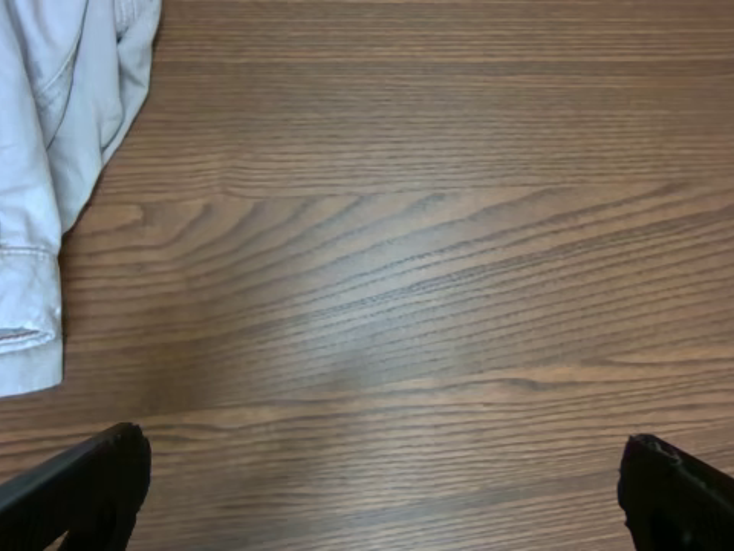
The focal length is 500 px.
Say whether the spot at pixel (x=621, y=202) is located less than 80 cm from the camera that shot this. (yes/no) Yes
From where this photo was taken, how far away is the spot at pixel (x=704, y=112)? 36.6 cm
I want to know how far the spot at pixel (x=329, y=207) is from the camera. 31.6 cm
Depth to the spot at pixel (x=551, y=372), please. 32.4 cm
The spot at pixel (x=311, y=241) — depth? 31.2 cm
